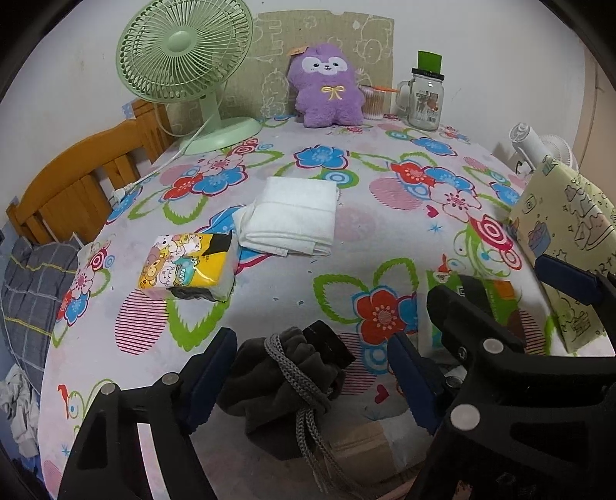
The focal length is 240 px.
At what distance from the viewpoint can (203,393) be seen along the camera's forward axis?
2.79 inches

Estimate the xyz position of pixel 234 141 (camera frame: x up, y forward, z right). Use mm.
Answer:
(229, 367, -138)

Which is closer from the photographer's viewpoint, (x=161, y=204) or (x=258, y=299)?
(x=258, y=299)

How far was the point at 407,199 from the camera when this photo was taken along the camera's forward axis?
8.91 inches

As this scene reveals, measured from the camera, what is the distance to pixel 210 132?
37.2cm

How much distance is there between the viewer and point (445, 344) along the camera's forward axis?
0.08 meters

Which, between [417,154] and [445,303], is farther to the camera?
[417,154]

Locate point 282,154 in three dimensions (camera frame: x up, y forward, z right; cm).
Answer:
(16.4, 31.1, -4.1)

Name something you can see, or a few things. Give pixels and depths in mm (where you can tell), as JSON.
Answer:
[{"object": "dark grey drawstring pouch", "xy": [284, 388], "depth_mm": 90}, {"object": "green desk fan", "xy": [184, 60]}, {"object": "wooden chair", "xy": [76, 180]}, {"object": "glass jar mug", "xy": [423, 100]}, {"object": "cotton swab jar", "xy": [374, 102], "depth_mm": 411}, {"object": "yellow cartoon tissue pack", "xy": [189, 265], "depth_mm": 147}]

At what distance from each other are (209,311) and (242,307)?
2.4 centimetres

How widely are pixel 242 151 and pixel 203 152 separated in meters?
0.09

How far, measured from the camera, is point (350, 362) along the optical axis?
10.9cm

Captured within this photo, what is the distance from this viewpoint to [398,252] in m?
0.18

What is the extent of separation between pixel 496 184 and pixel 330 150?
260 mm

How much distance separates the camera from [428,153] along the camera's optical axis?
315mm

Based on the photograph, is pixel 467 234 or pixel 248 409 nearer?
pixel 248 409

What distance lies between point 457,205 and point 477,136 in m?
0.63

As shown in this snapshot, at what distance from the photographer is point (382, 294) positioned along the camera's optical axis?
0.15 meters
